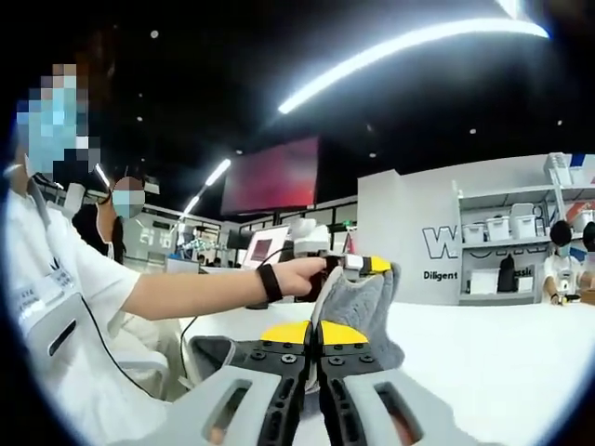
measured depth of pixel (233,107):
209 cm
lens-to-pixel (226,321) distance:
48 cm
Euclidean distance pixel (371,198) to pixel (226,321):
305 cm
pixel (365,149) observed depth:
266 cm
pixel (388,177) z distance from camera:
299 cm
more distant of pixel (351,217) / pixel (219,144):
Pixel (351,217)
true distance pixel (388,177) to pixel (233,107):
260 cm
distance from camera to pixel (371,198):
312 cm
